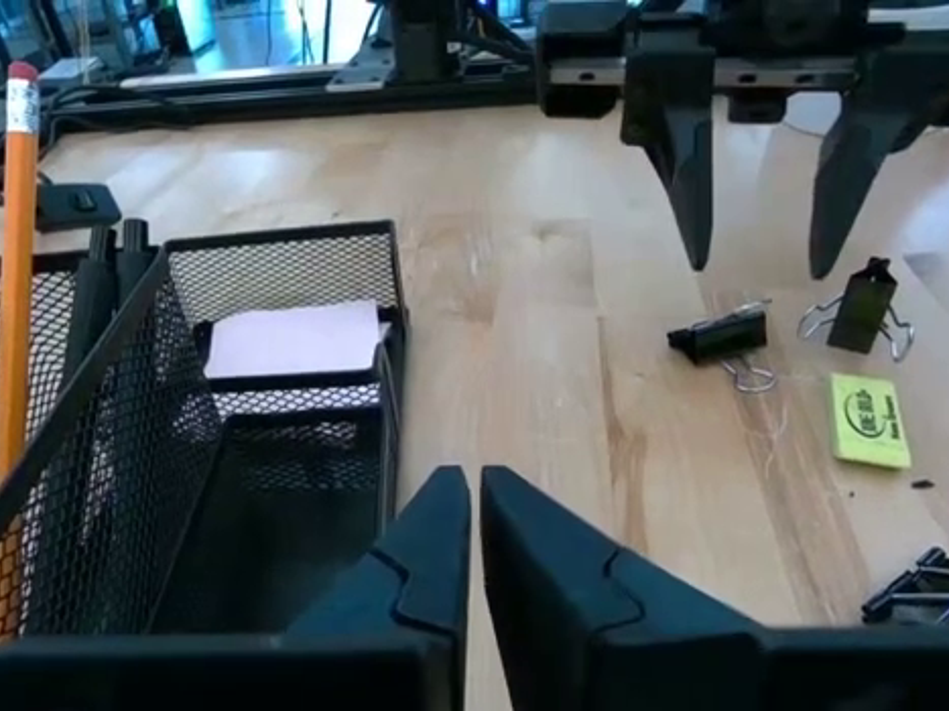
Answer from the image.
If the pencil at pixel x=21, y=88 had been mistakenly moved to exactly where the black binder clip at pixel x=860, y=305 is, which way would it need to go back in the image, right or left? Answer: left
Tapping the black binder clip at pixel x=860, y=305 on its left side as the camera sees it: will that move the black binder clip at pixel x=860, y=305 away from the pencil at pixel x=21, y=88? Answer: yes
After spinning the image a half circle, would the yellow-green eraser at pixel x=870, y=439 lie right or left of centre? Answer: left
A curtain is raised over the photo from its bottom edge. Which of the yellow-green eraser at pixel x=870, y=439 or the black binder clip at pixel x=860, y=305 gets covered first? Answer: the yellow-green eraser
